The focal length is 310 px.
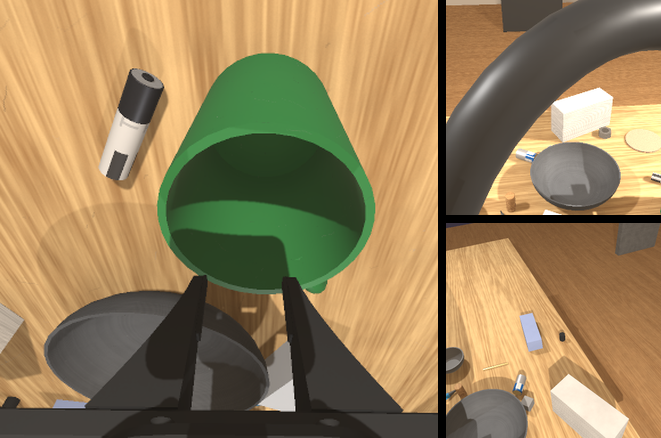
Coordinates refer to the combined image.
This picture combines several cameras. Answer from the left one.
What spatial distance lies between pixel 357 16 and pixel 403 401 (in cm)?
43.6

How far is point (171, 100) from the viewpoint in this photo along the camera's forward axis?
0.593 feet

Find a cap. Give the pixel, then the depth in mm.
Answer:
[12, 401], 492 mm

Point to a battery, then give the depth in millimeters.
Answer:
(130, 123), 174 millimeters

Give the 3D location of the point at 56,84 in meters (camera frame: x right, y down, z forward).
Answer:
(-0.092, -0.077, 0.185)

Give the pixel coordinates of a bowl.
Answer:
(120, 337)

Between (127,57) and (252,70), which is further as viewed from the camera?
(127,57)

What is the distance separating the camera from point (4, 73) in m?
0.186

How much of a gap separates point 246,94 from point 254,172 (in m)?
0.092

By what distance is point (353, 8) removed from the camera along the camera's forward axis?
0.141m

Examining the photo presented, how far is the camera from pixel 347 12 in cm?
14.2

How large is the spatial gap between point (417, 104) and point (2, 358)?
51.8cm

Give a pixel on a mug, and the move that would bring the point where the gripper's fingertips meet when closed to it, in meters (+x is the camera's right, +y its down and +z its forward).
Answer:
(266, 183), offset (0.020, -0.045, 0.076)

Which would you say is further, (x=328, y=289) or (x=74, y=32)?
(x=328, y=289)

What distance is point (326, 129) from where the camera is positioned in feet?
0.297

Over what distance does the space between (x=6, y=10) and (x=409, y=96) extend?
21.2 cm

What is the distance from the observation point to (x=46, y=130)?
0.205 meters

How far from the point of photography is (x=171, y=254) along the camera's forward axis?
0.261 meters

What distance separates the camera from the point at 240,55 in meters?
0.161

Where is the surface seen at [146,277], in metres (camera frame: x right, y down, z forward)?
(-0.064, 0.052, 0.283)
